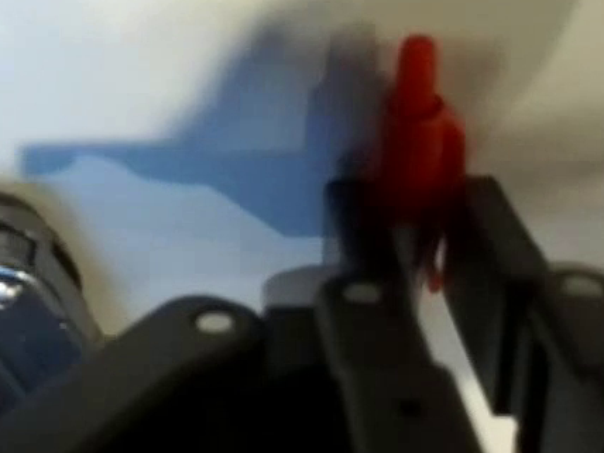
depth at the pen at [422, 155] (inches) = 6.2
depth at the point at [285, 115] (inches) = 6.3
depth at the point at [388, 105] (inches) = 6.2
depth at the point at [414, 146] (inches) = 6.1
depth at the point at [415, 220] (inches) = 6.4
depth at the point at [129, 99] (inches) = 6.1
